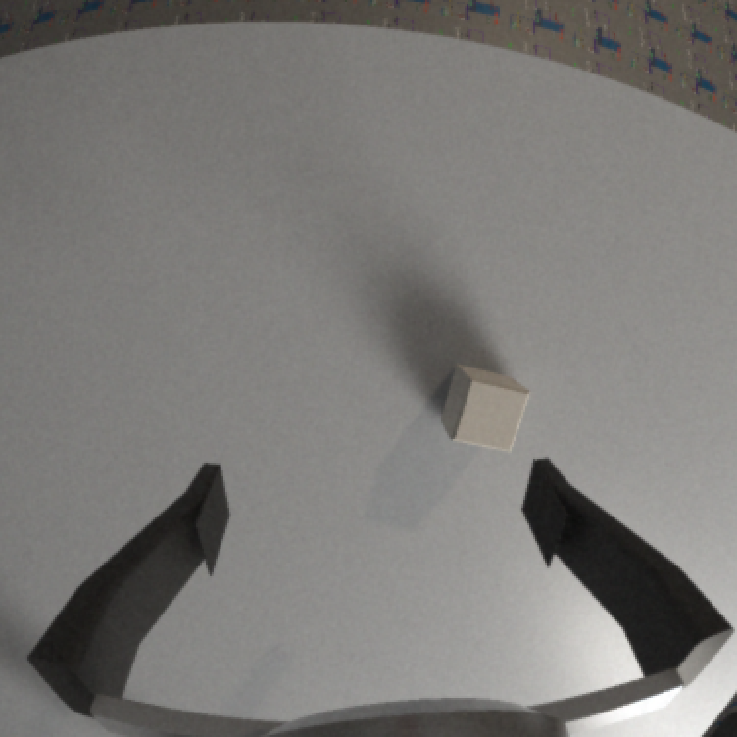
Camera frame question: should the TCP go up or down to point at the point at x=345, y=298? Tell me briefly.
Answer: Up in the wrist-cam view.
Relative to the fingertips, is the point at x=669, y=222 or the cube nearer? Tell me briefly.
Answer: the cube
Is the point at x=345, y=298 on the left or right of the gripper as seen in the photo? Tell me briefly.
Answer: Left for the point at x=345, y=298.
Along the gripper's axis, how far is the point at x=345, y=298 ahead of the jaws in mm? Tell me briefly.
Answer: 89 mm or so.
